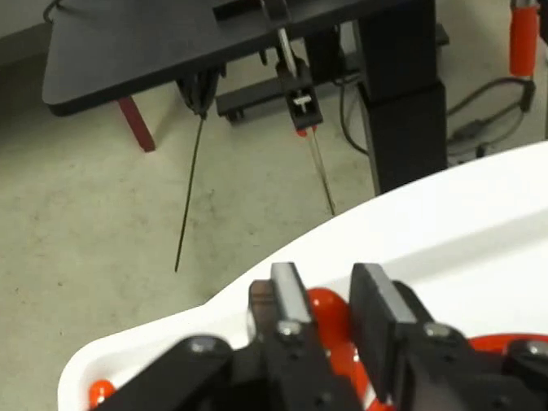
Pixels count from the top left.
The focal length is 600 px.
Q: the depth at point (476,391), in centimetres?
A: The depth is 10.3 cm.
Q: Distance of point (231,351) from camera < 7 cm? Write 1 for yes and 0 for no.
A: 0
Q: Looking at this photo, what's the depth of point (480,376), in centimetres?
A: The depth is 11.0 cm.
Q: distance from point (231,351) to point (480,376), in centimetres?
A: Just about 4.7 cm.
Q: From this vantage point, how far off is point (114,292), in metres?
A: It's about 1.397 m away.
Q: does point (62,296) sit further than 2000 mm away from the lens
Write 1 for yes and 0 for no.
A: 0
